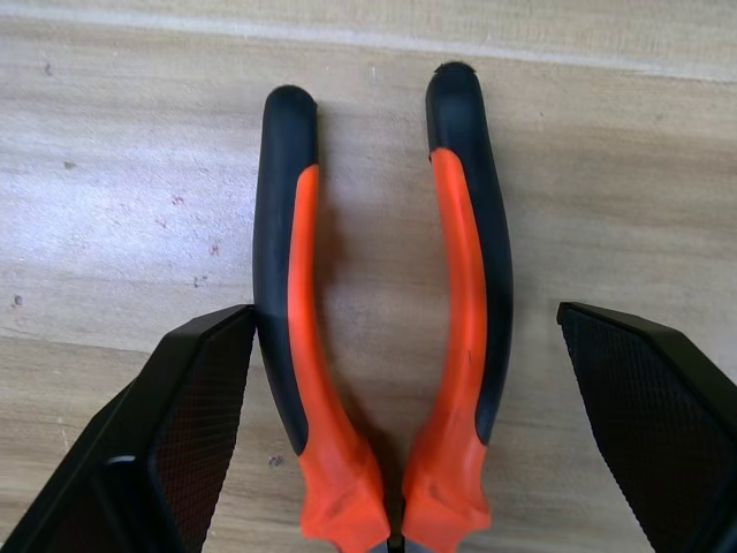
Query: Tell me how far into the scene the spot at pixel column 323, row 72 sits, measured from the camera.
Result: Approximately 11.2 centimeters.
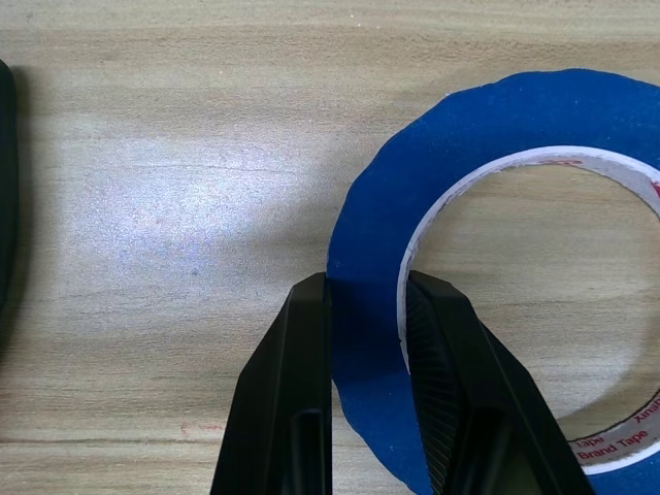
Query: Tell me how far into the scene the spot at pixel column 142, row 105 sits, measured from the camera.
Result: Approximately 11.2 centimeters.
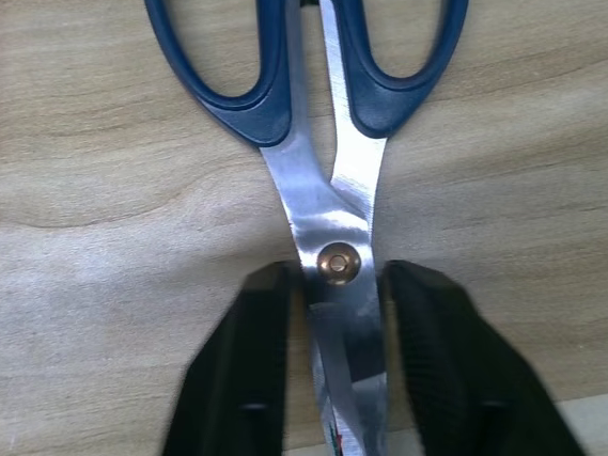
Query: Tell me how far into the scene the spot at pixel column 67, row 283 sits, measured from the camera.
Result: Approximately 10.7 centimeters.
